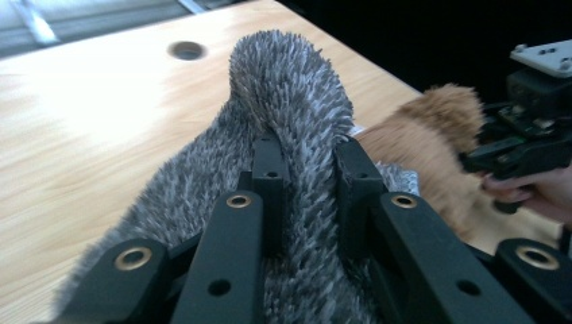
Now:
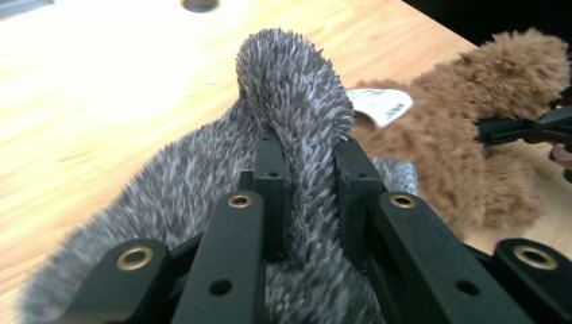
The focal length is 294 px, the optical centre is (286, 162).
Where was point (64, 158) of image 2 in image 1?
[56, 186]
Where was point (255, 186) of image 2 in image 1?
on the gripper
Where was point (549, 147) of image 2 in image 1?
[479, 179]
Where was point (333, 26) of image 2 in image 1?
hidden
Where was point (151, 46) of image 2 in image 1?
[142, 87]
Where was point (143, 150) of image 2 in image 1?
[132, 180]
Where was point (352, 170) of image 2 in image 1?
on the gripper
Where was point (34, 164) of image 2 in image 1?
[27, 190]
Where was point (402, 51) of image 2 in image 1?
[362, 99]
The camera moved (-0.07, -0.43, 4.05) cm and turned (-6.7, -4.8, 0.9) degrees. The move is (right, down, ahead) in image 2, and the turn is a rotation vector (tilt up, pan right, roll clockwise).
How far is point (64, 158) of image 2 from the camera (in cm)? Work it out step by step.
Same point in image 1: (56, 186)
Lens distortion: small
With the camera's turn undone = (56, 186) rotated by (6.7, 4.8, -0.9) degrees = (94, 154)
Disparity in x = 94 − 64 = 30 px
Pixels from centre = 94 − 286 = -192 px
Depth = (focal length × move right − pixels from centre × move ahead) / disparity = (294 × (-0.07) − (-192) × 4.05) / 30 = (-20.58 − (-777.6)) / 30 = 757.02 / 30 = 25.2 cm
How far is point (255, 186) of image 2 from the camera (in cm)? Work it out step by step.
Same point in image 1: it moves with the camera, so can't triangulate
Depth by eye ≈ 8.4 cm
